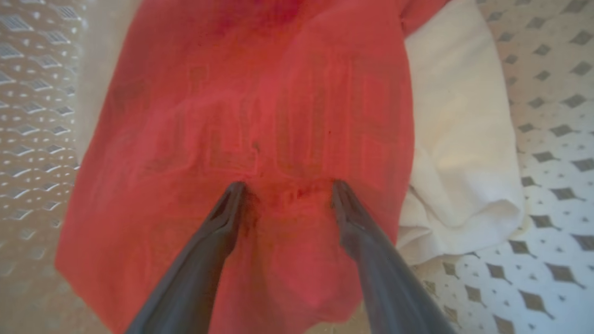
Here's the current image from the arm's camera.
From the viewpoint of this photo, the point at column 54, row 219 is 14 cm away.
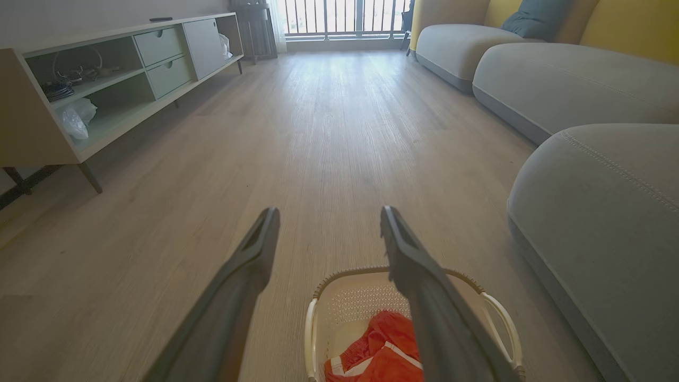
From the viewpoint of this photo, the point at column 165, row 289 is 63 cm away.
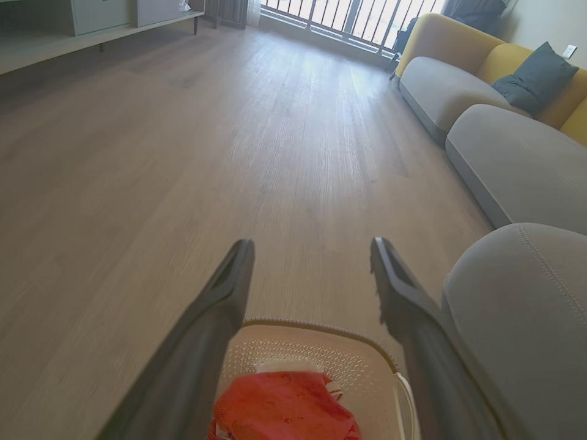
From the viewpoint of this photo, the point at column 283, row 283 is 74 cm away.
